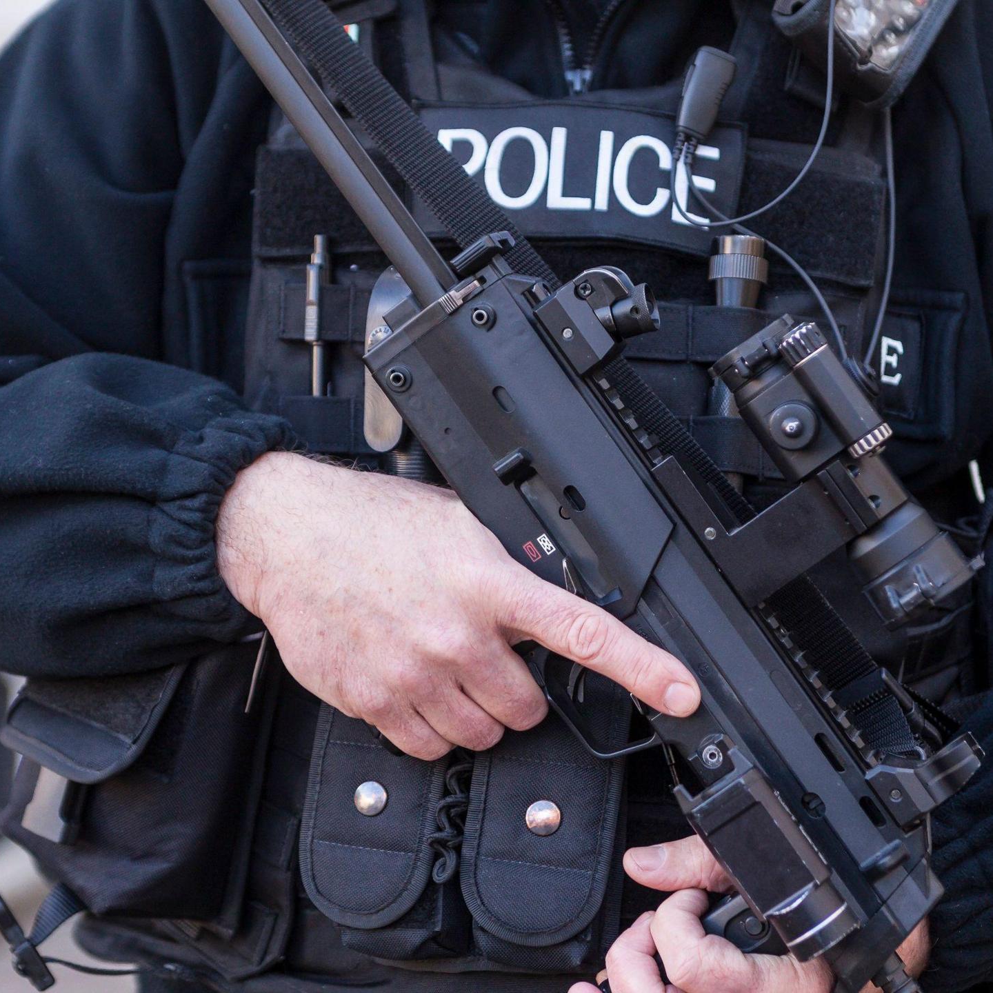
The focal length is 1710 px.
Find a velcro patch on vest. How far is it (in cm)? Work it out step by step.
Pixel: (589, 172)
Edge pixels: (431, 129), (738, 196)
Apparent size = sqrt((738 - 431)**2 + (196 - 129)**2) = 314 px
Real size ~ 12.8 cm
Depth = focal length * real size / apparent size = 1710 * 12.8 / 314 = 69.7 cm
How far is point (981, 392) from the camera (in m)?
0.740
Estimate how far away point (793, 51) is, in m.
0.712
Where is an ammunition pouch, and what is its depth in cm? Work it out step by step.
Pixel: (469, 847)
Edge pixels: (300, 850), (621, 843)
Apparent size = sqrt((621 - 300)**2 + (850 - 843)**2) = 321 px
Real size ~ 12.4 cm
Depth = focal length * real size / apparent size = 1710 * 12.4 / 321 = 66.1 cm
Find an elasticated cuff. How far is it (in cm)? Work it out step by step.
Pixel: (199, 514)
Edge pixels: (185, 619), (227, 414)
Apparent size = sqrt((227 - 185)**2 + (619 - 414)**2) = 209 px
Real size ~ 8.1 cm
Depth = focal length * real size / apparent size = 1710 * 8.1 / 209 = 66.3 cm
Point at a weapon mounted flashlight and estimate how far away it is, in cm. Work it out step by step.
Pixel: (849, 437)
Edge pixels: (757, 334), (940, 603)
Apparent size = sqrt((940 - 757)**2 + (603 - 334)**2) = 325 px
Real size ~ 11.7 cm
Depth = focal length * real size / apparent size = 1710 * 11.7 / 325 = 61.6 cm
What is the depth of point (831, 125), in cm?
72.2
